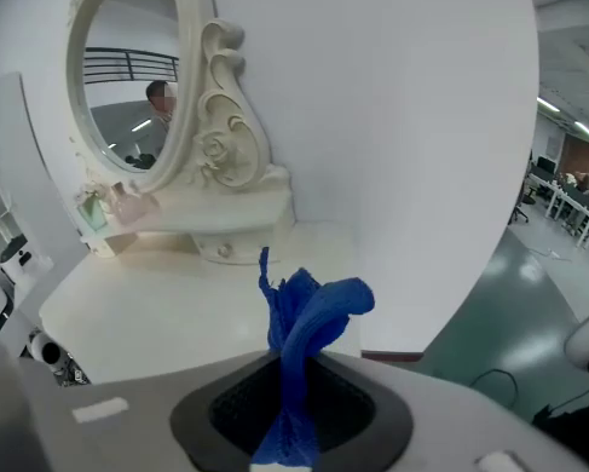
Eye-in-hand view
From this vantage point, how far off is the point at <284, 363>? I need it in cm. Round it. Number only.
8
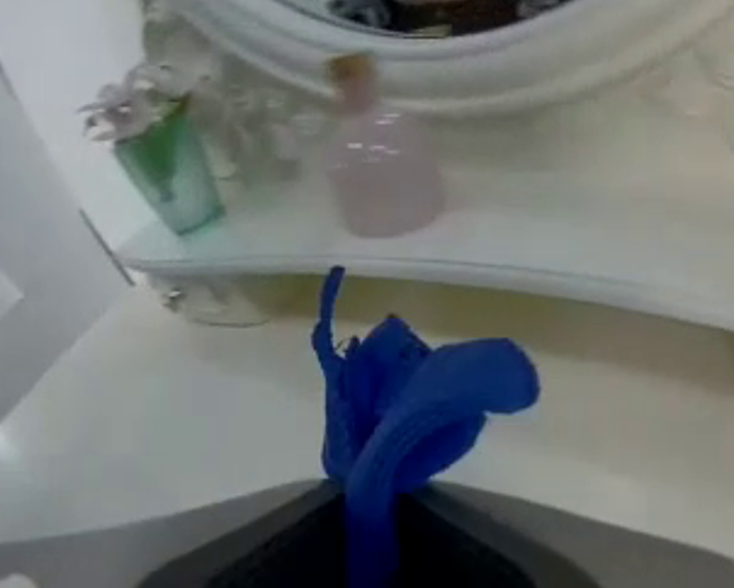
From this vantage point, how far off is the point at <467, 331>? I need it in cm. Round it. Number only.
27
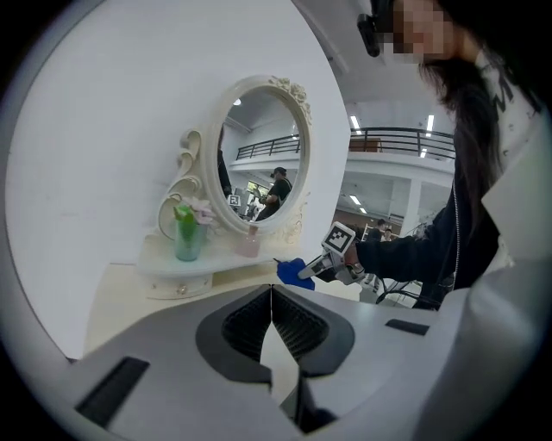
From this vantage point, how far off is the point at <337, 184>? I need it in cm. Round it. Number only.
105
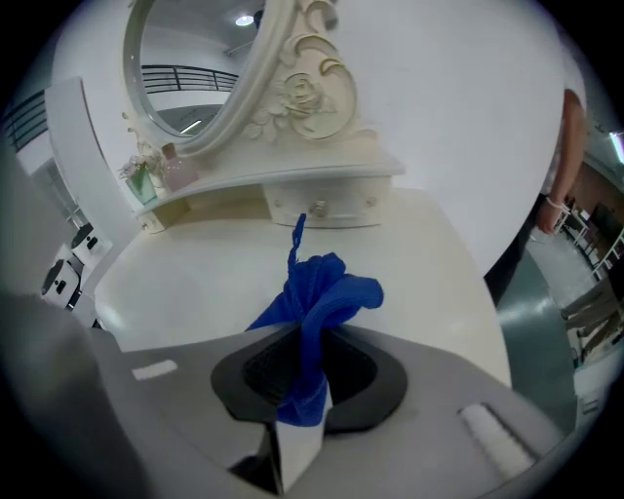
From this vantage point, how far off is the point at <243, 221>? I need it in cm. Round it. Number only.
27
